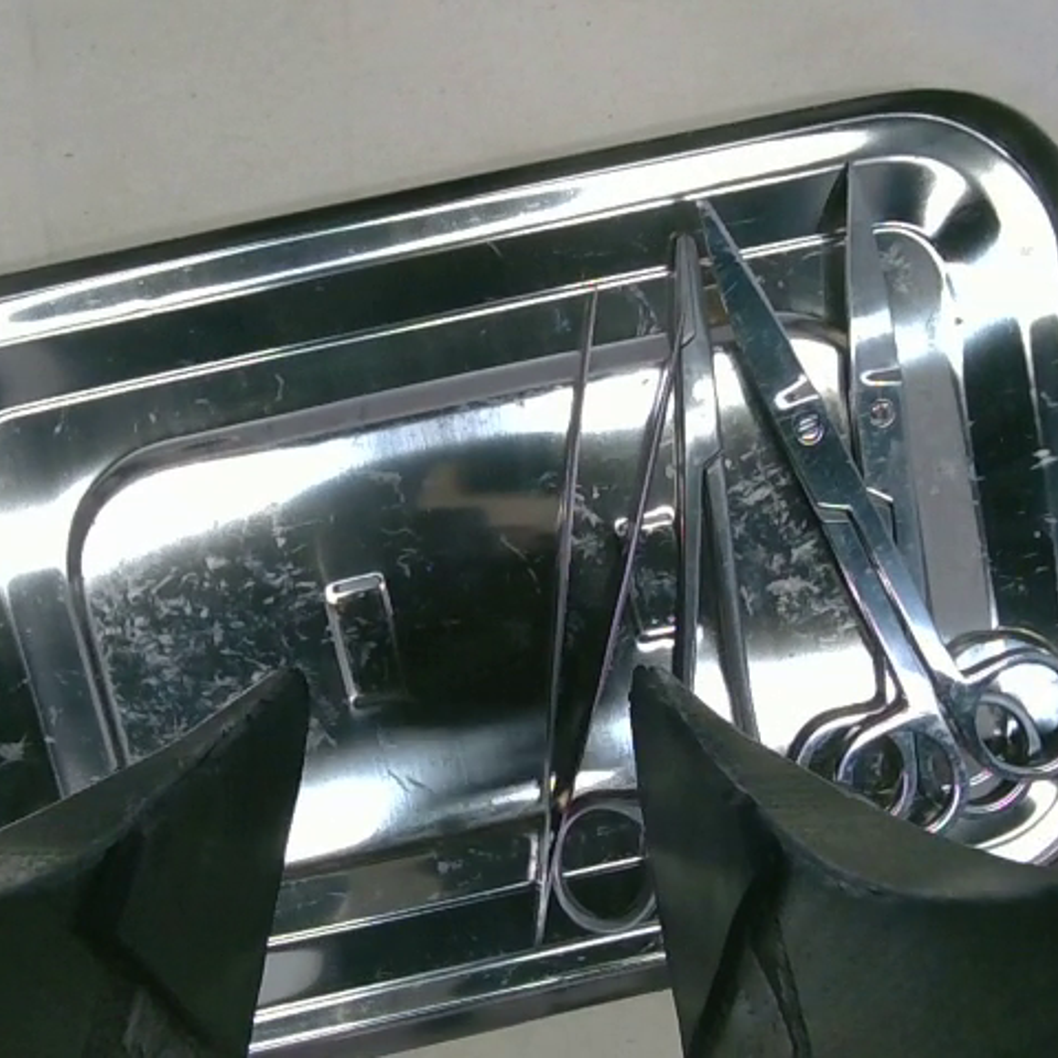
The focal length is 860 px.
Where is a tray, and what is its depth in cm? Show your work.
Position in the image: (124, 483)
Edge pixels: (414, 194), (582, 1002)
Size in pixels = sqrt((582 - 414)^2 + (1002 - 194)^2) = 825 px
True size ≈ 17.0 cm
Depth = focal length * true size / size in pixels = 860 * 17.0 / 825 = 17.7 cm
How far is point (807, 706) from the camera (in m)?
0.178
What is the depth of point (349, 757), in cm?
17.6
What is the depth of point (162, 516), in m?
0.170
